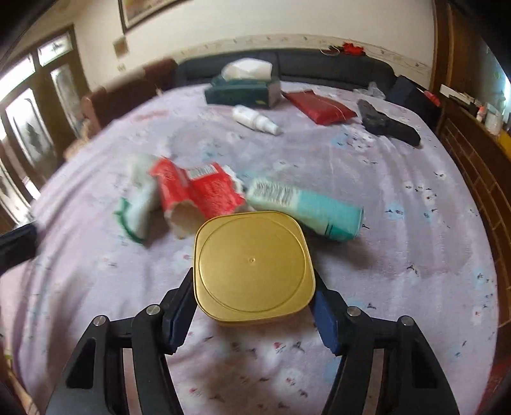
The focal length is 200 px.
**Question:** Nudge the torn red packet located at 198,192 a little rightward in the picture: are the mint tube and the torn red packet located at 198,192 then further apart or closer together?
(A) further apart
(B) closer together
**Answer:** B

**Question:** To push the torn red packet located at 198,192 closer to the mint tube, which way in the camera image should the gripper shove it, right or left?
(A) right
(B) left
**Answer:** A

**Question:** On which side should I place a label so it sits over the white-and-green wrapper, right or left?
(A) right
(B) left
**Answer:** B

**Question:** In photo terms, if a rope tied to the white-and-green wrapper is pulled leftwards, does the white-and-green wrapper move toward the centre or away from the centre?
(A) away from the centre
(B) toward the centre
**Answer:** A

